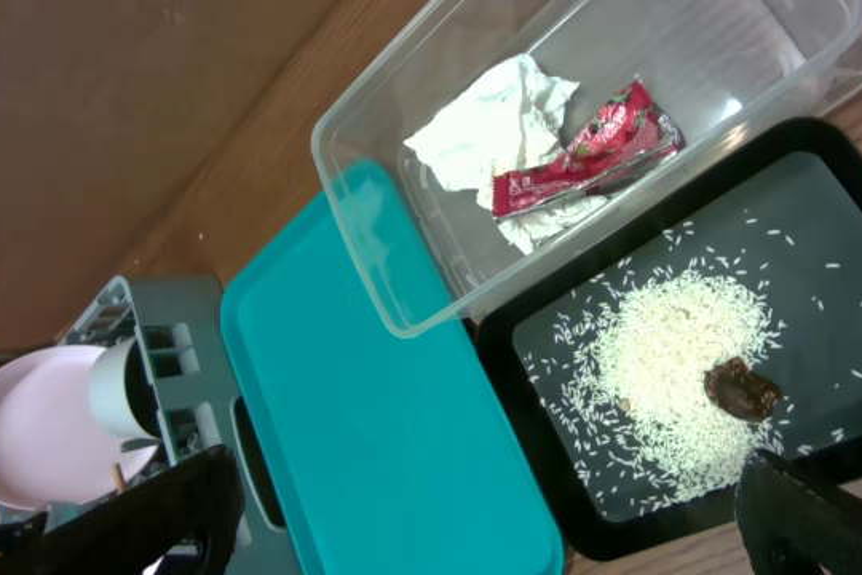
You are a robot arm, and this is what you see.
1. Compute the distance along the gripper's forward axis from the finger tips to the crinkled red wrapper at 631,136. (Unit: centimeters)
28.9
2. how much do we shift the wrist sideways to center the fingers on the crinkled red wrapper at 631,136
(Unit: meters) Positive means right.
+0.095
